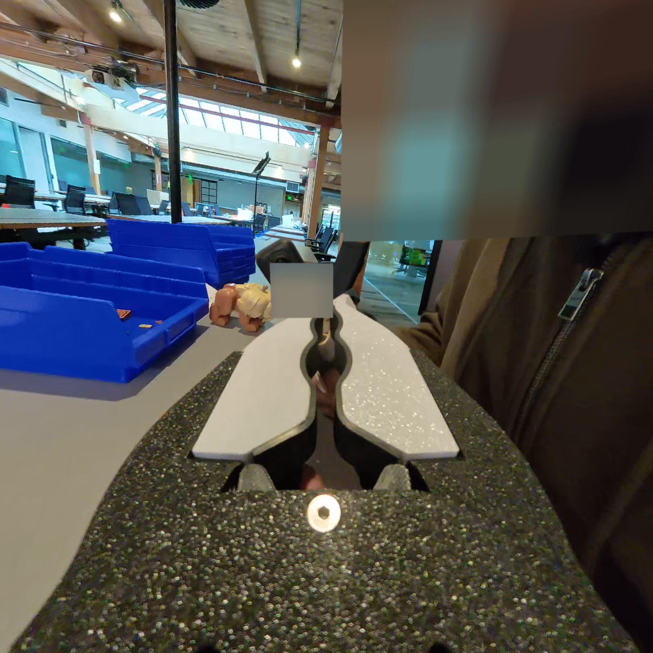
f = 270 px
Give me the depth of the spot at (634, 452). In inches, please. About 5.4 inches.
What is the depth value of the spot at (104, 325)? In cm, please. About 27.3 centimeters.
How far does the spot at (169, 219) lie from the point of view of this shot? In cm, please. About 398.8 centimeters.
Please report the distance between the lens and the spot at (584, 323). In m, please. About 0.169 meters.
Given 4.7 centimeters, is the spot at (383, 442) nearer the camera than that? No.
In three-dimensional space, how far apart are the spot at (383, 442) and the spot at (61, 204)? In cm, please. About 702.6 centimeters.
